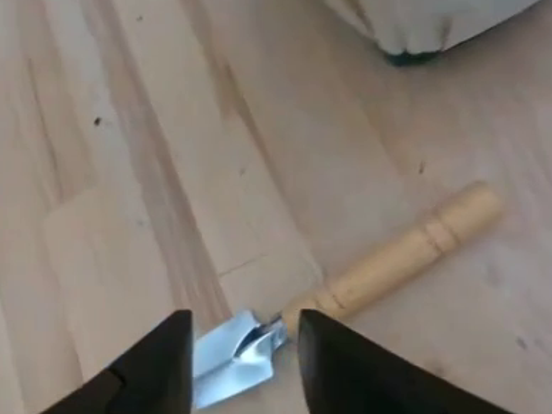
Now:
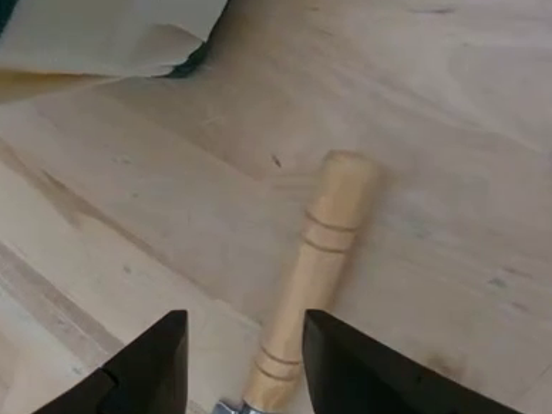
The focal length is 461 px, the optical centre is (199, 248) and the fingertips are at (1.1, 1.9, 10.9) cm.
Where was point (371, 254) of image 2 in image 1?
[446, 273]
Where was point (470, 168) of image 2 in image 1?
out of view
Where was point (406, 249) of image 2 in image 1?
[470, 283]
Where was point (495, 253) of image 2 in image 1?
[534, 323]
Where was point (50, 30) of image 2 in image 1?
out of view
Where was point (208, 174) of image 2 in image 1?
[361, 145]
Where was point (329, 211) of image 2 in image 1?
[455, 217]
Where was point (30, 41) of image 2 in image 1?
out of view
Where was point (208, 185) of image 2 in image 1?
[355, 153]
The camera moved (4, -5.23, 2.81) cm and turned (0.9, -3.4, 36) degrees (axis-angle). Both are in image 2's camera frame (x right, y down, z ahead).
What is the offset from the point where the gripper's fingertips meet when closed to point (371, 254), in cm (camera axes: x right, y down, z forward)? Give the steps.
In image 1: (446, 273)
Lens distortion: small
Corrected for the turn = (446, 273) rotated by (-0.9, 3.4, -36) degrees = (449, 117)
Parallax in y = 117 − 254 = -137 px
Pixels from centre = 117 − 248 = -131 px
Depth = (focal length × move down − pixels from centre × move ahead) ÷ parallax = (461 × (-5.23) − (-131) × 2.81) ÷ (-137) = (-2411.03 − (-368.11)) ÷ (-137) = -2042.92 ÷ (-137) = 14.9 cm
Right of the camera = (x − centre x) × depth ÷ focal length = (371 − 199) × 14.9 ÷ 461 = 5.6 cm
Down from the camera = (y − centre y) × depth ÷ focal length = (254 − 248) × 14.9 ÷ 461 = 0.2 cm
From the fingertips = (right, down, depth) − fingertips = (5.6, 0.2, 14.9) − (1.1, 1.9, 10.9) = (4.5, -1.7, 4.0) cm
Would closing now pinch that exact spot? no
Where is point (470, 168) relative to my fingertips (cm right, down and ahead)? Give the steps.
In image 1: out of view, so can't triangulate
Depth by eye ≈ 13.2 cm
Right of the camera = (x − centre x) × depth ÷ focal length = (470 − 199) × 13.2 ÷ 461 = 7.8 cm
Down from the camera = (y − centre y) × depth ÷ focal length = (168 − 248) × 13.2 ÷ 461 = -2.3 cm
From the fingertips = (right, down, depth) − fingertips = (7.8, -2.3, 13.2) − (1.1, 1.9, 10.9) = (6.7, -4.2, 2.3) cm
Would closing now pinch that exact spot? no
